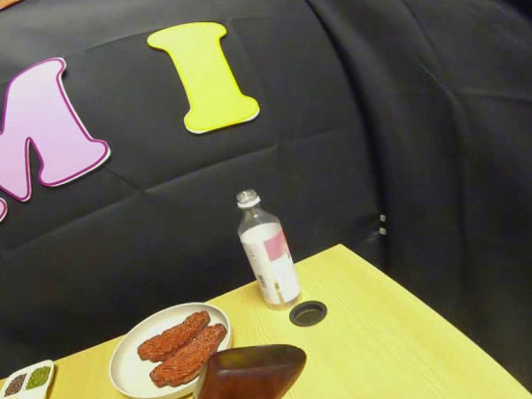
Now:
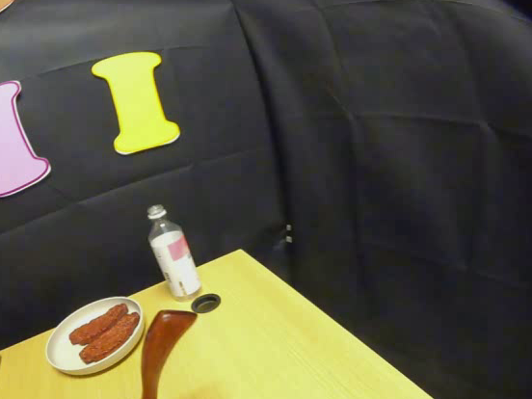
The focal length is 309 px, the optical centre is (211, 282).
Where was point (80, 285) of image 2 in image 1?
[153, 286]
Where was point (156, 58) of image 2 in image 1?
[220, 28]
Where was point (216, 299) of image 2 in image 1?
[320, 308]
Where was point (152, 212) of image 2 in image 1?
[242, 199]
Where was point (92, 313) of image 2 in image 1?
[165, 322]
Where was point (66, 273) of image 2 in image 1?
[134, 272]
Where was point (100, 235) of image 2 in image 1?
[175, 228]
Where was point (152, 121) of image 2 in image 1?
[226, 96]
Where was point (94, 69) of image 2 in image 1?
[150, 41]
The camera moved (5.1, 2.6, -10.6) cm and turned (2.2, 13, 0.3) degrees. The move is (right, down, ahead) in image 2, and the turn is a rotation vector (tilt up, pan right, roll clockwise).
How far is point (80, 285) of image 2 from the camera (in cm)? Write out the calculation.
Same point in image 1: (153, 286)
Lens distortion: too large to triangulate
Estimated depth ≈ 72.4 cm
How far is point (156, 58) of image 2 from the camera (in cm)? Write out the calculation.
Same point in image 1: (220, 28)
Lens distortion: too large to triangulate
Estimated depth ≈ 58.1 cm
